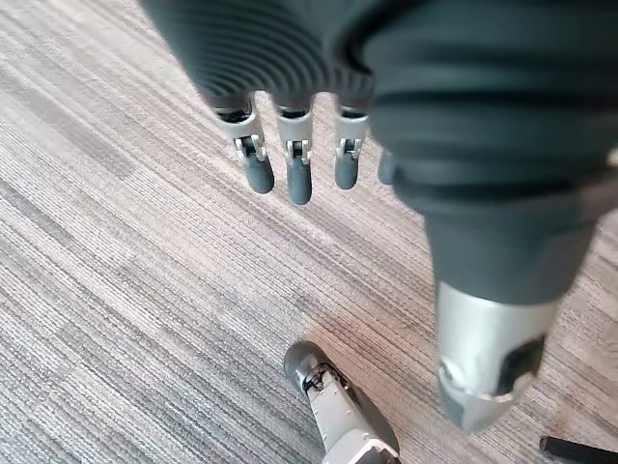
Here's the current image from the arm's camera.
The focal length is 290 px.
Prompt: The point at (189, 90) or the point at (453, 47), which one's closer?
Response: point at (453, 47)

Prompt: Depth check: which is nearer the camera, the point at (488, 291) or the point at (563, 359)?
Response: point at (488, 291)

Prompt: how far is the point at (563, 359) from the point at (546, 121) in real life
Report lengths in millimetres. No need to be exact. Just the number.
Response: 541

Prompt: Between the point at (199, 20) and the point at (193, 40), what's the distance in millimetres? No need to be exact. Just the number.
Response: 8

Prompt: How far apart, point to point, are the point at (189, 90) and the point at (453, 47) in millimetres? No need to be exact. Just the number.
Response: 557

Prompt: What is the distance between the camera and the point at (199, 20) in millimetres? No need to be exact. Just the number.
Response: 76

Prompt: Estimate how far from the lens the point at (546, 121) is. Report lengths in millimetres. No need to be exact. Just the number.
Response: 64

Prompt: Estimate the camera's range to the point at (193, 40). Report lengths in millimetres. No need to be exact. Just the number.
Response: 82

